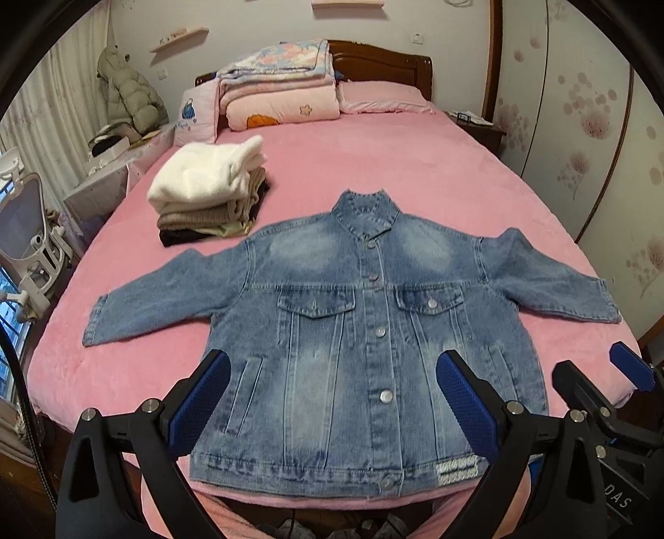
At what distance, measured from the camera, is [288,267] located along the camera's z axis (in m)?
0.497

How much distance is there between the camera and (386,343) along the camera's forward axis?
0.379 meters

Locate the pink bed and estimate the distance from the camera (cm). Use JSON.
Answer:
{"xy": [373, 165], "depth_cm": 81.0}

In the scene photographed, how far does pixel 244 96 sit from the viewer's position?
107.6 cm

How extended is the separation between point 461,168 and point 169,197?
0.956m

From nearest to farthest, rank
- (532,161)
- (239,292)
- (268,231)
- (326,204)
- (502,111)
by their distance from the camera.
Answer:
1. (239,292)
2. (268,231)
3. (326,204)
4. (532,161)
5. (502,111)

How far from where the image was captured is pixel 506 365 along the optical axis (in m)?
0.321

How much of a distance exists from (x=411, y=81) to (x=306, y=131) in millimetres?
1093

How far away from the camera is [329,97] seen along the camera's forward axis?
44.05 inches

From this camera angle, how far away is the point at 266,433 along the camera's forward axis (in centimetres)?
28.9

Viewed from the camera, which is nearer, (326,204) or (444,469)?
(444,469)

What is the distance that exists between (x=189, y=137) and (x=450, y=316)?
1545mm

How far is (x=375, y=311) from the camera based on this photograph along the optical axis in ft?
1.388

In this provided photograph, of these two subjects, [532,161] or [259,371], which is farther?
[532,161]

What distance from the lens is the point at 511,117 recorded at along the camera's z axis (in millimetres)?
1347

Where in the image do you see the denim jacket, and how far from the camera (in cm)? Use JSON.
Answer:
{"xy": [365, 344], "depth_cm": 38.3}

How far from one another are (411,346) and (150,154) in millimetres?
1553

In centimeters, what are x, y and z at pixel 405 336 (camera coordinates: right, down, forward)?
(11.8, 8.5, 38.9)

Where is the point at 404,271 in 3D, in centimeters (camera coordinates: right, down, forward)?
(14.2, -2.1, 48.5)
